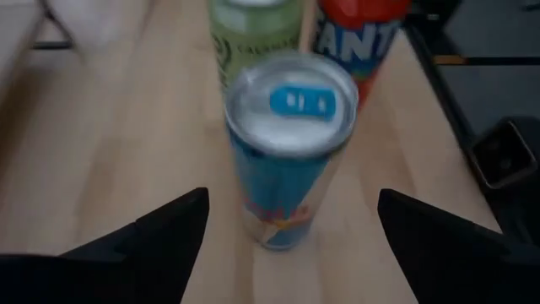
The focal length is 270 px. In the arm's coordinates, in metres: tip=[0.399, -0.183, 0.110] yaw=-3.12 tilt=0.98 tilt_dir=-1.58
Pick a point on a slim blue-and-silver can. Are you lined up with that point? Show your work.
Slim blue-and-silver can: at (291, 160)
Where the gripper would land if it went straight down: (280, 270)
Error right in the image: about -0.004 m
Error up in the image: about 0.007 m
Image right, in the arm's axes = (cos(yaw), sin(yaw)) = (cos(-3.12), sin(-3.12)) = (-1.000, -0.022)
Image up, in the arm's axes = (-sin(yaw), cos(yaw)) = (0.022, -1.000)
Move = error right * image right + error up * image up = -0.004 * (-1.000, -0.022) + 0.007 * (0.022, -1.000) = (0.004, -0.007) m
Target = tip + move = (0.399, -0.183) + (0.004, -0.007) = (0.403, -0.190) m
Length of the move = sqrt(0.004^2 + (-0.007)^2) = 0.008 m
Lined up (within 0.02 m)? 0.008 < 0.02, so yes
